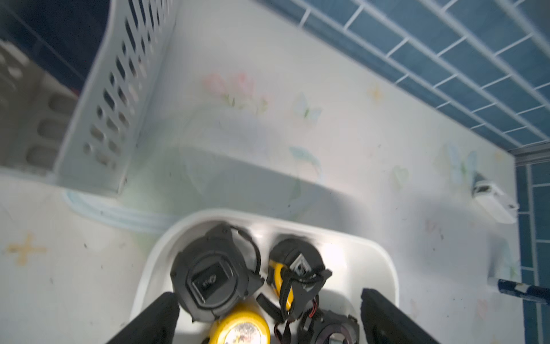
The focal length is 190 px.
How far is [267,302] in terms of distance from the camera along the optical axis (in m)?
0.201

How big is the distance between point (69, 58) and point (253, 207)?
18.8 centimetres

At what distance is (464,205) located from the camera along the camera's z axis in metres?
0.390

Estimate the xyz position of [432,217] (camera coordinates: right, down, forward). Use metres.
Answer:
(0.298, 0.056, 0.349)

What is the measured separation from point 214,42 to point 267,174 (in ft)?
0.540

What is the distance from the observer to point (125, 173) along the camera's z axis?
7.17 inches

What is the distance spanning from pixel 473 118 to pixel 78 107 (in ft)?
2.070

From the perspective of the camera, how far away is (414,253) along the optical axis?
32.1cm

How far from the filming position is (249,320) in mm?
189

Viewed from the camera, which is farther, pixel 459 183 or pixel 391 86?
pixel 459 183

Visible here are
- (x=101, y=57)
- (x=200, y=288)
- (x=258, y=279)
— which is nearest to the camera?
(x=101, y=57)

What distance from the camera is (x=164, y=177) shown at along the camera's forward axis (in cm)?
19.9

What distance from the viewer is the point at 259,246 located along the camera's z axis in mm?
224

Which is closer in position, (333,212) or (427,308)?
(333,212)

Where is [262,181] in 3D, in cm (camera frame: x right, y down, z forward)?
(-0.8, -0.3, 23.8)

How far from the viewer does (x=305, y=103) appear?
277 mm

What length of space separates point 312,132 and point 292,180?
0.074 m

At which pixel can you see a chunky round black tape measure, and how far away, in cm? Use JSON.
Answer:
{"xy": [214, 277], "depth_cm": 16.8}
